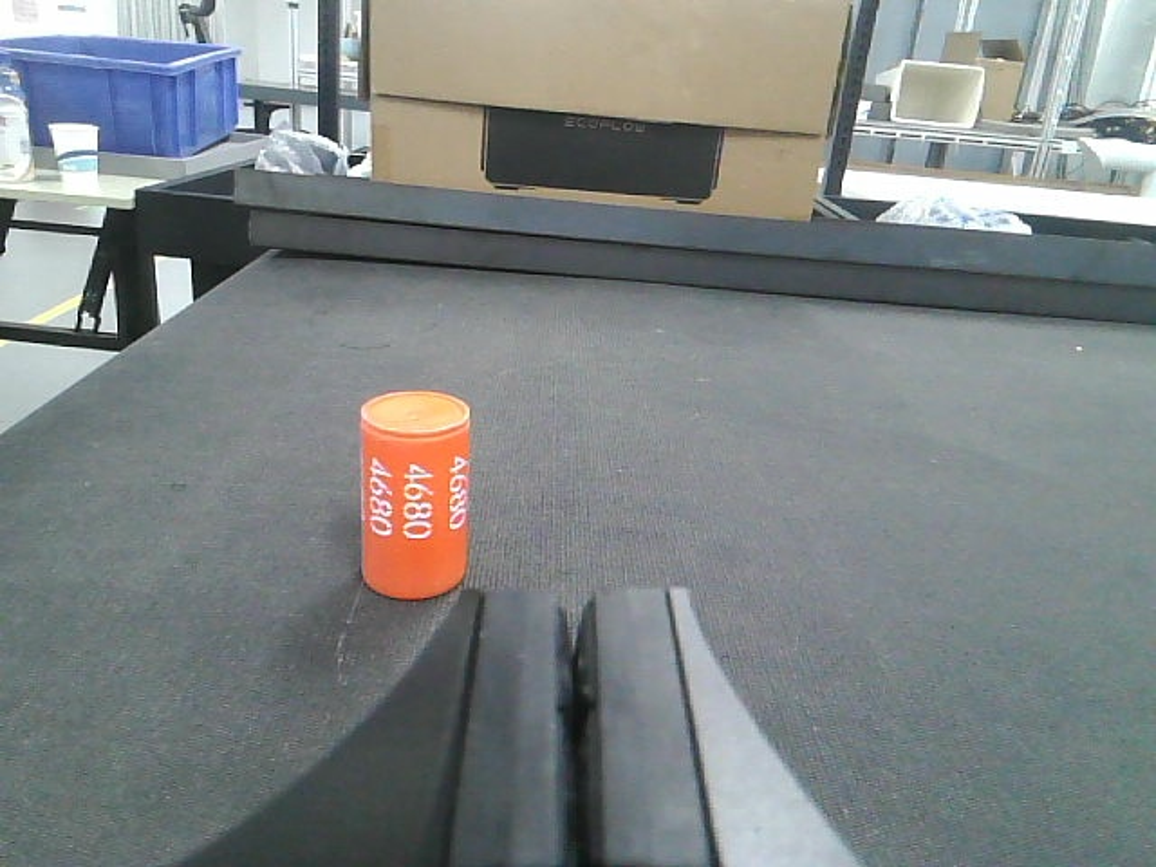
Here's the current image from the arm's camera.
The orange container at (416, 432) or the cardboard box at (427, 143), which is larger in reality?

cardboard box

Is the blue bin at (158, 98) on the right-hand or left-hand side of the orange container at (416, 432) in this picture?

left

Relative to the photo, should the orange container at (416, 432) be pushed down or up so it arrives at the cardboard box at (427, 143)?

up

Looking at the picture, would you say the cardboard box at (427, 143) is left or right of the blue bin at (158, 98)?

right

